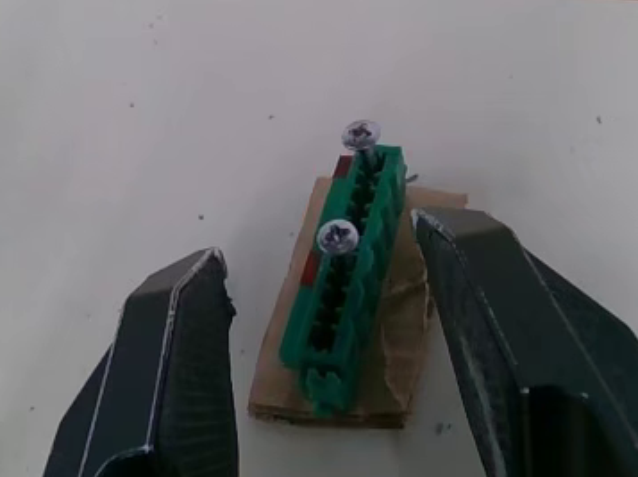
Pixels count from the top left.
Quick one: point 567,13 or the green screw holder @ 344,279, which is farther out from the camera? Point 567,13
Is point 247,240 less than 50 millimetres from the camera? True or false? False
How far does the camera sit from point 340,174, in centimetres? About 11.3 centimetres
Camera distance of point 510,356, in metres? About 0.068 metres
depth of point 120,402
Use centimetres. About 6.8 centimetres
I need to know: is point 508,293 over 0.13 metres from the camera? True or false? False
